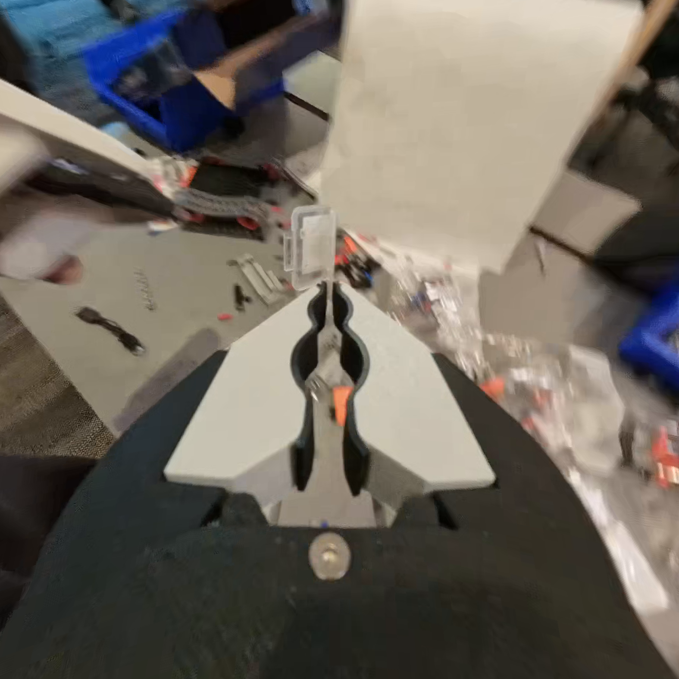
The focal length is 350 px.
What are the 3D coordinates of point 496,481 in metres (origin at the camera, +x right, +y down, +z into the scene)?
(0.029, 0.026, 0.067)

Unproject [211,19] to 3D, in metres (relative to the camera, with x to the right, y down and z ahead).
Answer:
(-0.153, -0.382, 0.381)

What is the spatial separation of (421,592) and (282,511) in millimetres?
341

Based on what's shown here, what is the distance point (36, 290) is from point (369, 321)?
0.539m

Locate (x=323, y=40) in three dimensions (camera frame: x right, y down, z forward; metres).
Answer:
(-0.024, -0.456, 0.493)

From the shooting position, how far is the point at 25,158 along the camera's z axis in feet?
0.385

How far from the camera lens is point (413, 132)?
0.407m

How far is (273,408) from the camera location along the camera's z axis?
0.079 meters

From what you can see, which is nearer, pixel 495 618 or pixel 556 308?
pixel 495 618

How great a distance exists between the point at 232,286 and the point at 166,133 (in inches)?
11.86

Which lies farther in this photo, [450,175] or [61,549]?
[450,175]

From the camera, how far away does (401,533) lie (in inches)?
2.18

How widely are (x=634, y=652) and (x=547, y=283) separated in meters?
0.513

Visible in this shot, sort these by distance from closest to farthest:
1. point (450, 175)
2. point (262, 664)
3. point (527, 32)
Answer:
point (262, 664) < point (527, 32) < point (450, 175)

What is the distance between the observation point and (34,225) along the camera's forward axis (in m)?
0.148

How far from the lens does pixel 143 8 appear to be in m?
2.190

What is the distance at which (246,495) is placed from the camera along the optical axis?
0.062m

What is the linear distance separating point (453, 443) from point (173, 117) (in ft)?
2.125

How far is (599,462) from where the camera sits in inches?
14.43

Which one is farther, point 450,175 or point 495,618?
point 450,175

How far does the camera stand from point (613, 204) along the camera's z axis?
542 millimetres

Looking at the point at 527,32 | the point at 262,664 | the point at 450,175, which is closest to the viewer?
the point at 262,664

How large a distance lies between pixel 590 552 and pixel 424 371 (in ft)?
0.146
